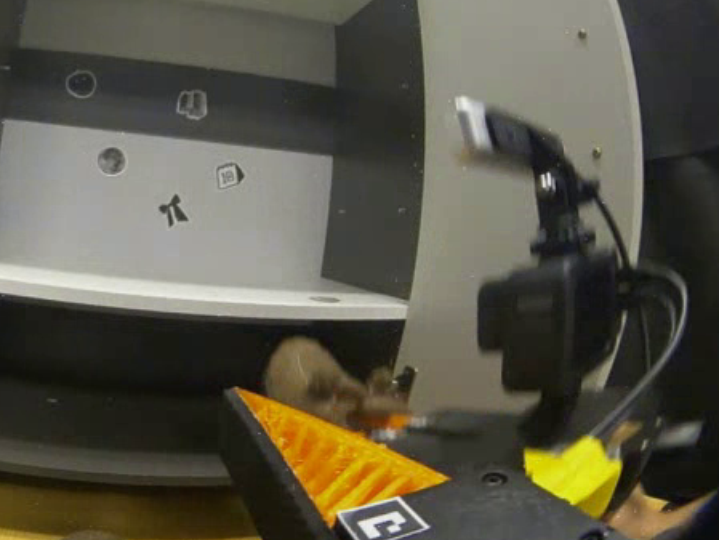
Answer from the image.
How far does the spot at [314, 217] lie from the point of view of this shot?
82.1cm
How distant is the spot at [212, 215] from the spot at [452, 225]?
38.7cm
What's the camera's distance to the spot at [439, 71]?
53.9cm
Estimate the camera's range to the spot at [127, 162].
66.0cm
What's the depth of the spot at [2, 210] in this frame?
58.0cm
